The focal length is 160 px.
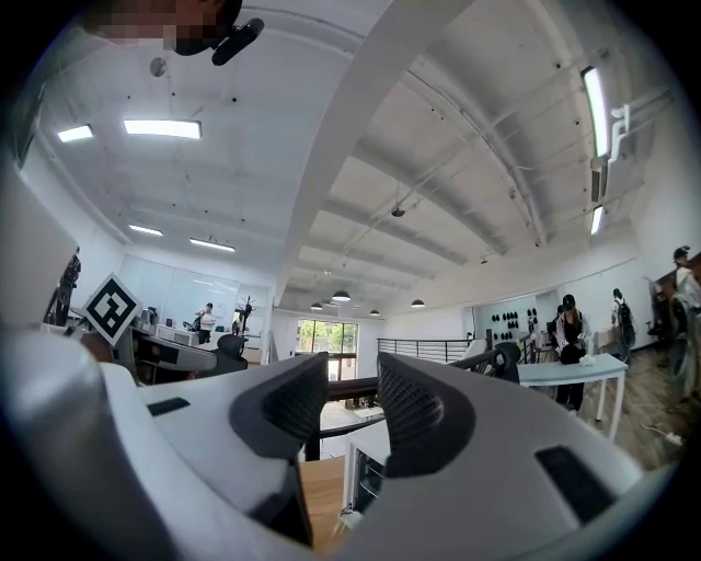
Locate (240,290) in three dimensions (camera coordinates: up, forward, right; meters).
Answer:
(-0.498, 4.534, -3.484)

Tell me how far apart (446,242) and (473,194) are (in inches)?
80.19

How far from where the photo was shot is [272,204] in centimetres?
339.9

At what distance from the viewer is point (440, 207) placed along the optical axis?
9.480 feet

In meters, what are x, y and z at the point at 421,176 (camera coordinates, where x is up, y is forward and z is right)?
(1.667, 2.462, 1.158)

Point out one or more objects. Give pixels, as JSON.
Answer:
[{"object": "oven", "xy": [368, 474]}]

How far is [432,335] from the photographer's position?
5.958 metres

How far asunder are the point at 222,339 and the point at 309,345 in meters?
5.342

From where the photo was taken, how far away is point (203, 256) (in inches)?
161.98

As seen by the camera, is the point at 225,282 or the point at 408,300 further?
the point at 408,300

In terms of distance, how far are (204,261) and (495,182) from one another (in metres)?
7.538

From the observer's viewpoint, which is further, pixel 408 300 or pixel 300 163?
pixel 408 300

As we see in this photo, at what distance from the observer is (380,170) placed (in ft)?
7.463

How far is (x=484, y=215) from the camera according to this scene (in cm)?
307.5

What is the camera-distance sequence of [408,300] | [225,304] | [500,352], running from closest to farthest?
[500,352]
[225,304]
[408,300]

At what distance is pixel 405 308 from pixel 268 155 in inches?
281.03

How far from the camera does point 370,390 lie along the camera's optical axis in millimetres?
724

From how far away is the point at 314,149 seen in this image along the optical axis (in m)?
0.799
